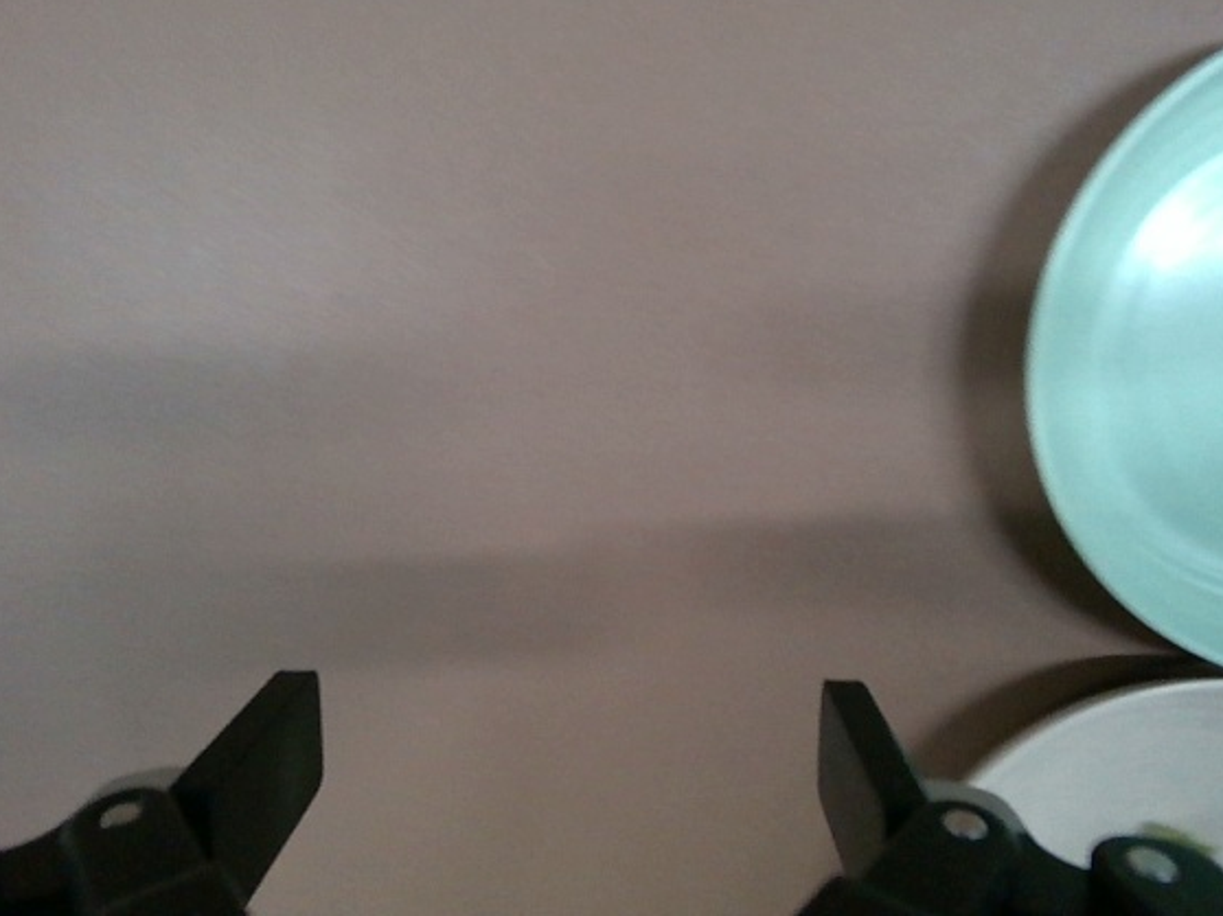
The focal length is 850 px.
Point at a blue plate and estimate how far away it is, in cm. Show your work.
Pixel: (1175, 314)
Opposite edges: (1172, 88), (1172, 638)
Apparent size = 638 - 88 = 550 px
Physical size ~ 15.8 cm
Distance from the camera = focal length * physical size / apparent size = 850 * 15.8 / 550 = 24.4 cm
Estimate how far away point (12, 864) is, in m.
0.10
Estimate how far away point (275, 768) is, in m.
0.13
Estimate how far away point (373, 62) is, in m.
0.27
